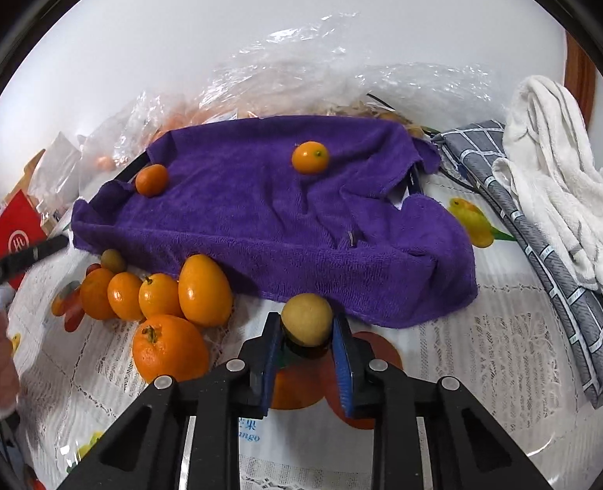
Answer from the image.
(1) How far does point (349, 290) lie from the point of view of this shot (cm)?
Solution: 11.8 cm
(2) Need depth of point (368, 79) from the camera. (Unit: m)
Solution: 0.210 m
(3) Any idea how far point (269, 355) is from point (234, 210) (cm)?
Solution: 13.6 cm
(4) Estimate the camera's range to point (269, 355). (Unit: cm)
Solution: 8.2 cm
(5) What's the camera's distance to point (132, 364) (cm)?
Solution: 11.2 cm
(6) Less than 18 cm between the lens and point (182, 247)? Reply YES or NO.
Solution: YES
